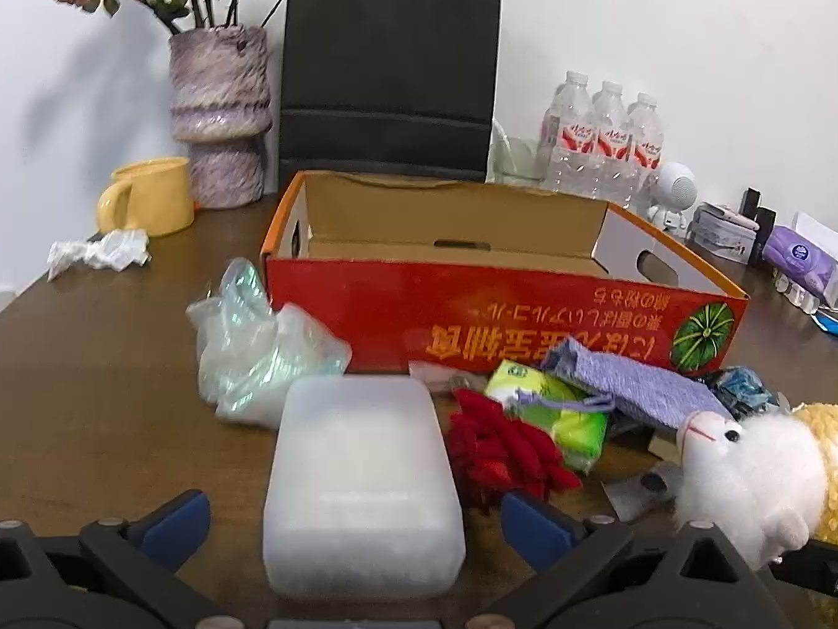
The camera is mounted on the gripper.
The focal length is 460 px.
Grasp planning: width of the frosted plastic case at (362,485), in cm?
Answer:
~6.3 cm.
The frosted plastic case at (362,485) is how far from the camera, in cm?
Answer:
~14.7 cm.
